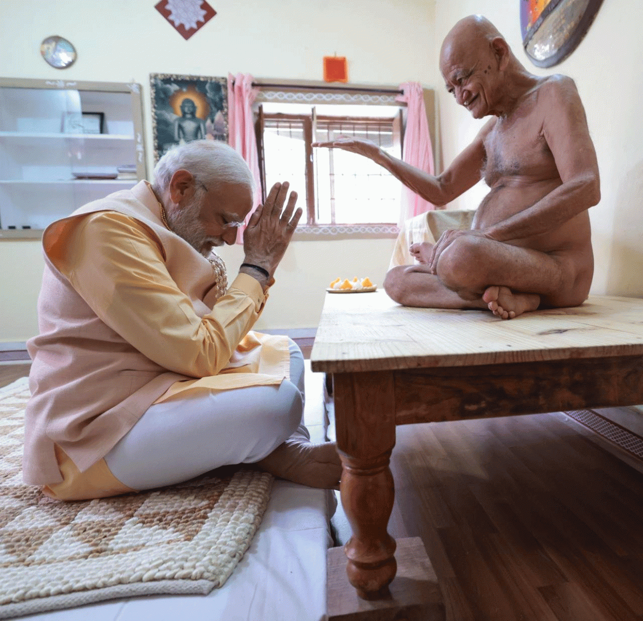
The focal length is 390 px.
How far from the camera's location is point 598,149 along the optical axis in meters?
1.57

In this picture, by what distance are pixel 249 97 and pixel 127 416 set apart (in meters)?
3.28

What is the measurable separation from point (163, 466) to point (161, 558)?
0.61 ft

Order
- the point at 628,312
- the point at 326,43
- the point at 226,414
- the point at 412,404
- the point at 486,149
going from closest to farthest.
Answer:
the point at 412,404, the point at 226,414, the point at 628,312, the point at 486,149, the point at 326,43

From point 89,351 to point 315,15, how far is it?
3.77 m

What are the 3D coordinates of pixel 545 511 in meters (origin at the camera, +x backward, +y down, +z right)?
(-0.91, 0.47, 0.52)

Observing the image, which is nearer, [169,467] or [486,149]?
[169,467]

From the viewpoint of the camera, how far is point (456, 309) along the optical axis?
3.44ft

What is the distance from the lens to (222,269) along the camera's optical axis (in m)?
1.20

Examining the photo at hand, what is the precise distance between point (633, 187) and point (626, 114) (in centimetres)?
28

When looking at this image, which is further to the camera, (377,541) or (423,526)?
(423,526)

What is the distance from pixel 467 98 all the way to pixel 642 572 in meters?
1.10

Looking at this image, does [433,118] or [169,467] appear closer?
[169,467]

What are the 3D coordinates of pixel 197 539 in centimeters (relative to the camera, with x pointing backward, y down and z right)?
(-67, 39, -21)

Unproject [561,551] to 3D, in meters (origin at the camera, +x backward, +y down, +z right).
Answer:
(-0.78, 0.48, 0.48)

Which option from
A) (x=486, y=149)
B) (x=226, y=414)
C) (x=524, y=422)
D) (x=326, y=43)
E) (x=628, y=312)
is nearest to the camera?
(x=226, y=414)

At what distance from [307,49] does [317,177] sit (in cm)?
106

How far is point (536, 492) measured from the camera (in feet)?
3.25

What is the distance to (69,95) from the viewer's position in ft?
10.9

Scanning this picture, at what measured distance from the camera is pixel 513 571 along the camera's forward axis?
0.73 metres

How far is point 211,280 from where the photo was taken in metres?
1.02

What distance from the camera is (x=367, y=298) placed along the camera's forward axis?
1540mm

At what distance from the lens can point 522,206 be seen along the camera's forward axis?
100cm
